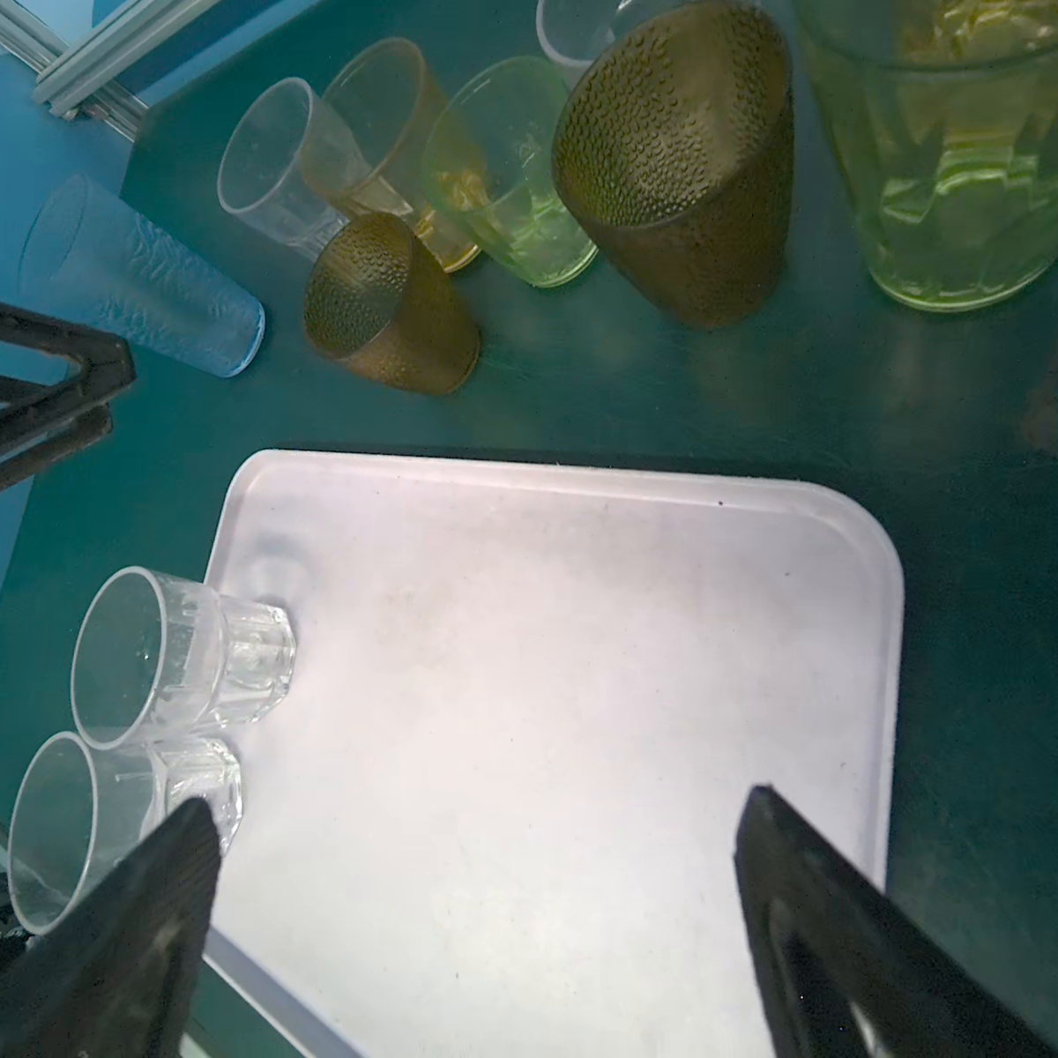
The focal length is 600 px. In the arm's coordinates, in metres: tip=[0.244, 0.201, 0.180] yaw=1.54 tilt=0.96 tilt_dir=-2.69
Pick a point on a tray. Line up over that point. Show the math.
Tray: at (591, 648)
Going straight down, the gripper lands at: (697, 759)
Gap right in the picture ≈ -0.038 m
Gap up in the picture ≈ 0.041 m
Picture right, in the arm's axes = (cos(yaw), sin(yaw)) = (cos(1.54), sin(1.54)) = (0.031, 1.000)
Picture up, in the arm's axes = (-sin(yaw), cos(yaw)) = (-1.000, 0.031)
Move = gap right × picture right + gap up × picture up = -0.038 × (0.031, 1.000) + 0.041 × (-1.000, 0.031) = (-0.042, -0.037) m
New position = tip + move = (0.244, 0.201) + (-0.042, -0.037) = (0.202, 0.164) m
Distance to move = √((-0.042)² + (-0.037)²) = 0.056 m
Lined up to begin with (within 0.02 m)? 0.056 ≥ 0.02, so no
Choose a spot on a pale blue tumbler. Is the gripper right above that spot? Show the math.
Pale blue tumbler: at (108, 273)
Going straight down, the gripper lands at: (697, 759)
Gap right in the picture ≈ -0.287 m
Gap up in the picture ≈ 0.254 m
Picture right, in the arm's axes = (cos(yaw), sin(yaw)) = (cos(1.54), sin(1.54)) = (0.031, 1.000)
Picture up, in the arm's axes = (-sin(yaw), cos(yaw)) = (-1.000, 0.031)
Move = gap right × picture right + gap up × picture up = -0.287 × (0.031, 1.000) + 0.254 × (-1.000, 0.031) = (-0.263, -0.279) m
New position = tip + move = (0.244, 0.201) + (-0.263, -0.279) = (-0.019, -0.078) m
Distance to move = √((-0.263)² + (-0.279)²) = 0.383 m
Lined up (within 0.02 m)? 0.383 ≥ 0.02, so no
